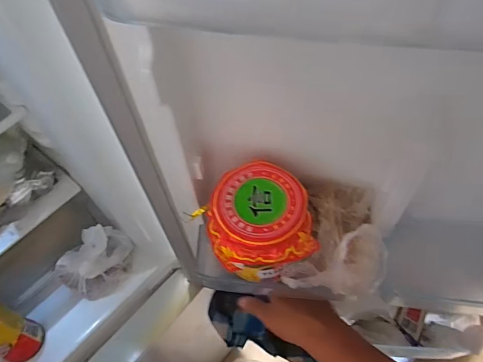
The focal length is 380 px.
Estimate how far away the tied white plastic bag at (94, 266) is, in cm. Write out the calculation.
Edges: (121, 231), (72, 290)
Physical size ≈ 13.1 cm
Size in pixels = √((121 - 72)² + (290 - 231)²) = 77 px
Depth = focal length × physical size / size in pixels = 380 × 13.1 / 77 = 64.6 cm
